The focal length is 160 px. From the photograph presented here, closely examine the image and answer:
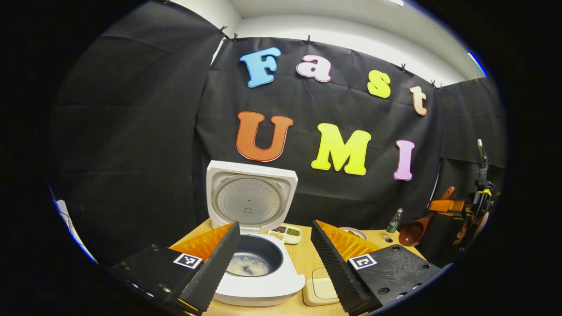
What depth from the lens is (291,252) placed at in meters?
0.501

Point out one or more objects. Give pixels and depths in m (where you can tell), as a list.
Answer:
- green bottle (394, 220): 0.571 m
- white rice cooker (257, 281)
- small compartment tray (285, 232): 0.639 m
- plate (354, 231)
- wooden spoon (416, 228)

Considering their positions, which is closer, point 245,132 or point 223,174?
point 223,174

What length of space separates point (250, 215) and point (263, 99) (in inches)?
27.37

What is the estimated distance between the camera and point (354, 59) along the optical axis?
0.728 m

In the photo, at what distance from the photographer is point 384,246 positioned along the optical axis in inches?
19.99

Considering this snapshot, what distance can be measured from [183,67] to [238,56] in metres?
0.386

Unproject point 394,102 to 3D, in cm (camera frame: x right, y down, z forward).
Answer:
(71.7, -39.8, 72.6)

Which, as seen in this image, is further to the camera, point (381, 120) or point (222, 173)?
point (381, 120)

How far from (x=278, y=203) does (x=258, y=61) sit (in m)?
0.921

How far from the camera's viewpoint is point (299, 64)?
0.776 meters

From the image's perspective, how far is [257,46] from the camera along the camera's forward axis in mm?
766

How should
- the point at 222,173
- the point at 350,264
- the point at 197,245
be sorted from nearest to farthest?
1. the point at 350,264
2. the point at 197,245
3. the point at 222,173

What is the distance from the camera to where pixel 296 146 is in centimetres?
83.2

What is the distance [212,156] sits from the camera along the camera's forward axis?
31.47 inches

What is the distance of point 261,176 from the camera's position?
14.28 inches

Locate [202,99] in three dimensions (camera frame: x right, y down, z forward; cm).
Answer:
(-46.3, -39.0, 76.3)

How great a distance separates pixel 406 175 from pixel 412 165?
8.0 cm
